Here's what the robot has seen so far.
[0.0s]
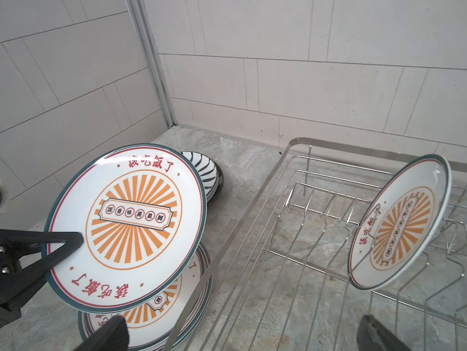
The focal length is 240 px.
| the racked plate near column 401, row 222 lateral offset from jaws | 21.2 centimetres right |
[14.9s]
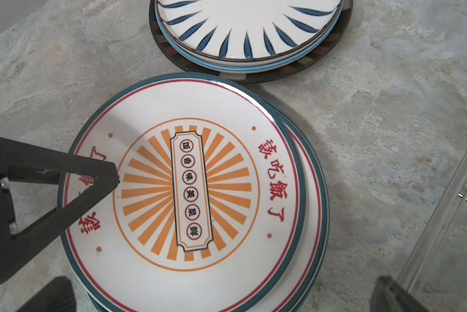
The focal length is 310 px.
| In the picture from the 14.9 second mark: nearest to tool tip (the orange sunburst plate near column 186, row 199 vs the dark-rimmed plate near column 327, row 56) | the orange sunburst plate |
